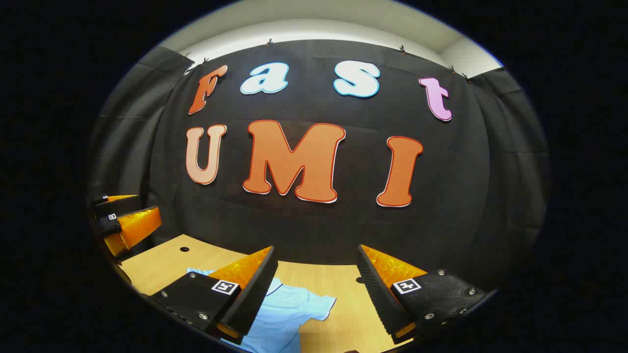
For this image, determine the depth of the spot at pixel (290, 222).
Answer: 568mm
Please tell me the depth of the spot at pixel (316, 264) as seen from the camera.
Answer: 613mm
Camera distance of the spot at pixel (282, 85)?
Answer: 556mm
